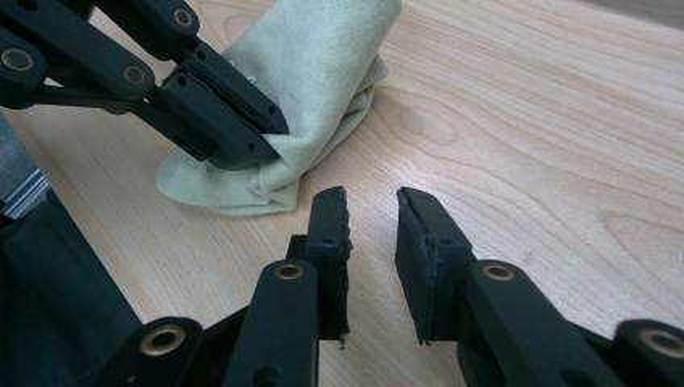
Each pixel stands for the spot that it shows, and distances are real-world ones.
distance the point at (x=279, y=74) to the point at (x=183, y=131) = 1.5 inches
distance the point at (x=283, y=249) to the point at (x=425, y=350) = 2.4 inches
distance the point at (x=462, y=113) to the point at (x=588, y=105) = 1.7 inches
